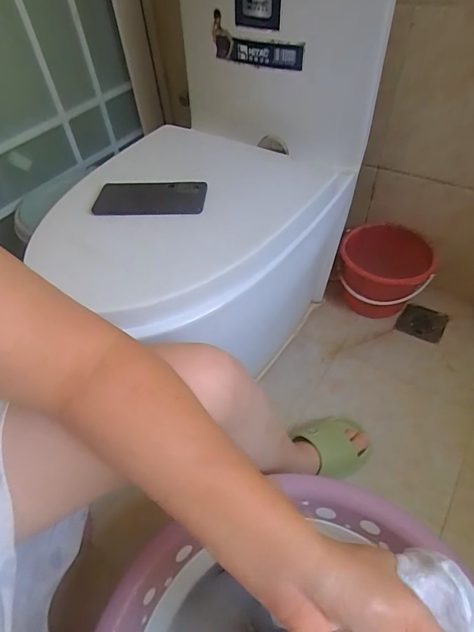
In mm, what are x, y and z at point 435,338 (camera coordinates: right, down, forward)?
(484, 55, 950)

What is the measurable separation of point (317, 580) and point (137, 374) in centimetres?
17.3

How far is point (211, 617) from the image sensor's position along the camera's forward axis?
0.55 metres

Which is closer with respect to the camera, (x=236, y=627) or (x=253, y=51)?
(x=236, y=627)

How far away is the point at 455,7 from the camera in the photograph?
0.61 m

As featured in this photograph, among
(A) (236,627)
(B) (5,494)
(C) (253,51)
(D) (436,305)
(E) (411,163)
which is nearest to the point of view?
(B) (5,494)

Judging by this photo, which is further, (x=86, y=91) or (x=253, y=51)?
(x=86, y=91)

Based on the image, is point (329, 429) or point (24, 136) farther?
point (24, 136)

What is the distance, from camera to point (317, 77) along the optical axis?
726 mm

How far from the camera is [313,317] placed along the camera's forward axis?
100.9 cm

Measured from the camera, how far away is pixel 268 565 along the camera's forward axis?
0.23m

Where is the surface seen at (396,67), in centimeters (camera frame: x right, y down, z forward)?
(30.8, -48.0, 75.2)

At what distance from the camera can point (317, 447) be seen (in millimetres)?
714

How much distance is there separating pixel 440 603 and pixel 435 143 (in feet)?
2.69

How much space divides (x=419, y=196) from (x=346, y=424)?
537 mm

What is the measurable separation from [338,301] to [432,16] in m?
0.61

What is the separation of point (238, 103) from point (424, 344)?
69.7cm

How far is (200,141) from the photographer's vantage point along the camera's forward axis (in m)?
0.73

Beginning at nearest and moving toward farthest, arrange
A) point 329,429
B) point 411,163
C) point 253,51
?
point 253,51 → point 329,429 → point 411,163

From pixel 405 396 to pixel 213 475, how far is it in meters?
0.69

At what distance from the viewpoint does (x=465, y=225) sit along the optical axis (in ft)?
2.94

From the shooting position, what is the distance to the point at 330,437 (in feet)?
2.40

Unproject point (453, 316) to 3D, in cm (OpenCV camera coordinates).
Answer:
(55.0, 0.1, 98.9)
